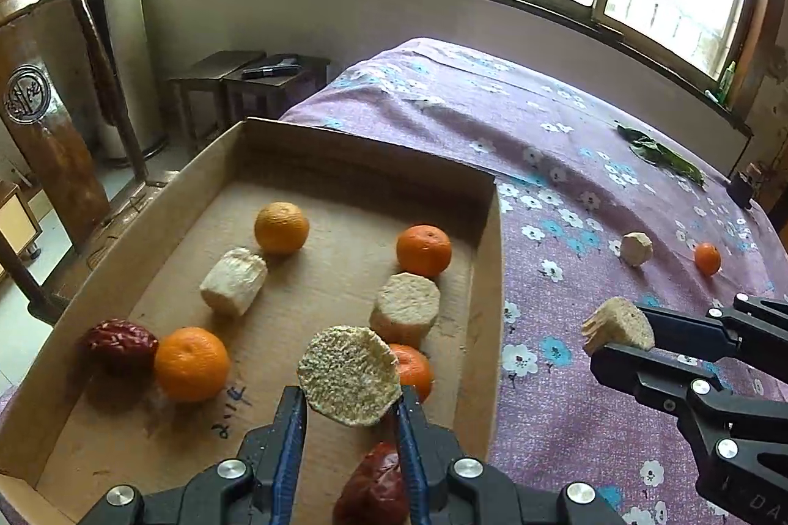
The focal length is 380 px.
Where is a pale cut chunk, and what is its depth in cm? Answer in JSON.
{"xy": [345, 370], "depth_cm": 11.2}
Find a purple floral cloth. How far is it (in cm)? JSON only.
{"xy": [573, 188], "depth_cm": 31.6}
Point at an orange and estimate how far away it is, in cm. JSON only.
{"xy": [192, 359], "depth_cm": 15.1}
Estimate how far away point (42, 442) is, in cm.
13.5
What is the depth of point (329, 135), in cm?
26.1
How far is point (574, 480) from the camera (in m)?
0.163
